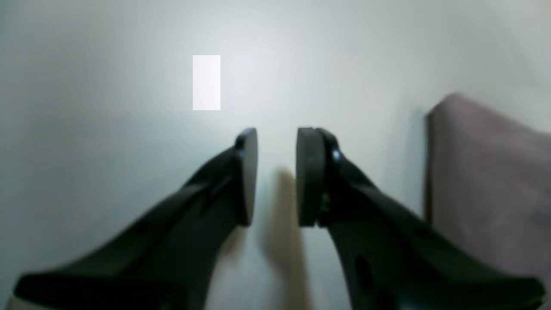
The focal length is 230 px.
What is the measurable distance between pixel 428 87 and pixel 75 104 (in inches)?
8.82

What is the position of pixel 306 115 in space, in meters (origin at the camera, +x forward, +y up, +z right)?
(0.147, 0.027, 0.017)

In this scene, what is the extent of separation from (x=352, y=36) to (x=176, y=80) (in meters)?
0.12

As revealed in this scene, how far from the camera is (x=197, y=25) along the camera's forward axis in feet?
0.46

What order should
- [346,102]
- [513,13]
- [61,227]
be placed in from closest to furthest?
[61,227] < [346,102] < [513,13]

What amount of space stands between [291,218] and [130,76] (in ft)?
0.39

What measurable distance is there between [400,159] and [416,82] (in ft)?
0.20

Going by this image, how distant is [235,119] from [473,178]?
0.17 metres

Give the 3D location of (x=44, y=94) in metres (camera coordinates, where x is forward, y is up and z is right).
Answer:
(0.115, 0.031, -0.118)

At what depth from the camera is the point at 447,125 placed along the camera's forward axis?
169mm

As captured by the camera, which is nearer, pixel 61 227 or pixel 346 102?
pixel 61 227

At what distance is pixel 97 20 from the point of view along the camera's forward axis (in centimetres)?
12.8

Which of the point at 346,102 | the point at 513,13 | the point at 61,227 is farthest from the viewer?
the point at 513,13

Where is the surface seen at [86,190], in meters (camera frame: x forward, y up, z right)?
(0.111, -0.016, -0.093)

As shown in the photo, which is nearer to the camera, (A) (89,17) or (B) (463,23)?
(A) (89,17)

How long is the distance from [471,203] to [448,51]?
120mm

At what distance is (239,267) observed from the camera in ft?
0.40

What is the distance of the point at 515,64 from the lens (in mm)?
204

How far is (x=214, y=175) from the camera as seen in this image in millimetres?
83

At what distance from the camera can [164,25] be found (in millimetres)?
137

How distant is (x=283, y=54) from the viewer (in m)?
0.15

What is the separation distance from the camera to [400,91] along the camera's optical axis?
167 mm

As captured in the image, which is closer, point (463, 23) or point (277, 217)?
point (277, 217)
